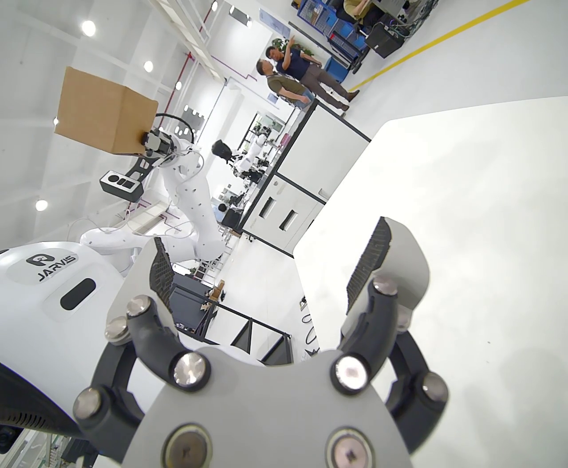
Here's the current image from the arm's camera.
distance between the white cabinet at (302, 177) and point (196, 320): 3.26 m
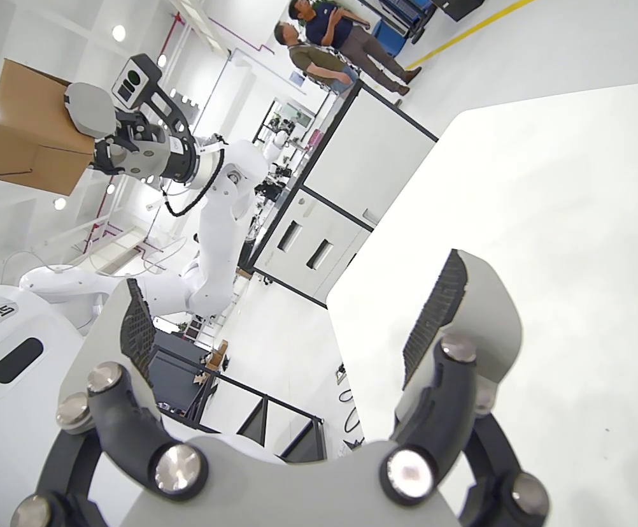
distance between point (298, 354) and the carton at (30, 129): 2.45 m
